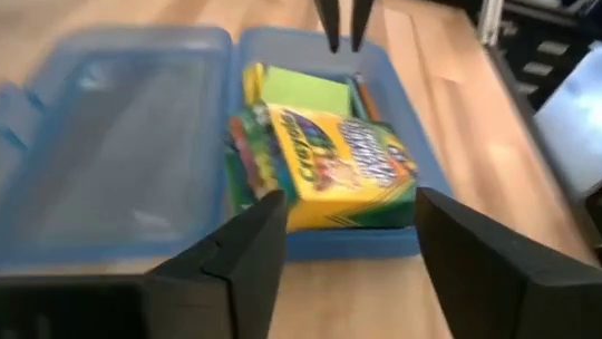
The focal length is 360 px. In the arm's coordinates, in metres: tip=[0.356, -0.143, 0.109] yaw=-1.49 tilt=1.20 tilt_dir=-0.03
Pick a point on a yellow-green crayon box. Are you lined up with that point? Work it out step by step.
Yellow-green crayon box: at (336, 165)
Spot straight below the gripper: (279, 338)
Gap right in the picture ≈ 0.013 m
Gap up in the picture ≈ 0.067 m
Picture right, in the arm's axes = (cos(yaw), sin(yaw)) = (cos(-1.49), sin(-1.49)) = (0.081, -0.997)
Picture up, in the arm's axes = (-sin(yaw), cos(yaw)) = (0.997, 0.081)
Move = gap right · picture right + gap up · picture up = 0.013 · (0.081, -0.997) + 0.067 · (0.997, 0.081) = (0.068, -0.008) m
Target = tip + move = (0.356, -0.143) + (0.068, -0.008) = (0.424, -0.151) m
Length of the move = √(0.068² + (-0.008)²) = 0.068 m
Lined up (within 0.02 m)? 0.068 ≥ 0.02, so no
